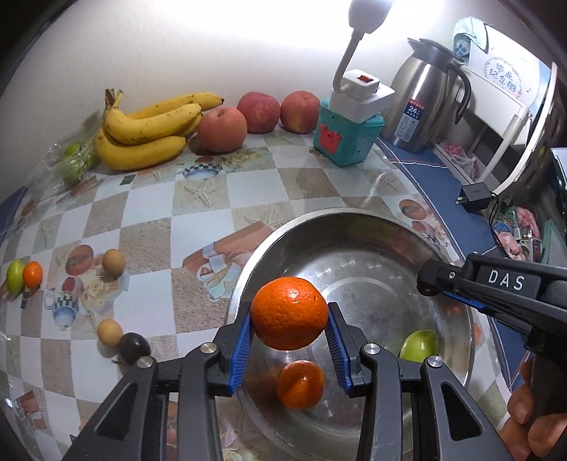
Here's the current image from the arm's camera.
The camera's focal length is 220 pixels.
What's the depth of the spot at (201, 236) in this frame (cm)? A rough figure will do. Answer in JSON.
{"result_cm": 20}

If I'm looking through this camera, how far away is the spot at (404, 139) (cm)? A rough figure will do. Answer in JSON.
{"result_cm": 37}

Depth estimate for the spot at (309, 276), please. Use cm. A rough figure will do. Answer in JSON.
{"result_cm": 20}

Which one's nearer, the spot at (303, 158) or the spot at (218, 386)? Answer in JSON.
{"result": "spot at (218, 386)"}

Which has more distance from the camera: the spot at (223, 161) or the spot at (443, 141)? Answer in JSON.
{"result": "spot at (443, 141)"}

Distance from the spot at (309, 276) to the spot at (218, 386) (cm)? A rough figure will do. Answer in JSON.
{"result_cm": 15}

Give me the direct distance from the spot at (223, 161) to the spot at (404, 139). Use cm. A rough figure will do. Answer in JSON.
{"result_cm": 37}

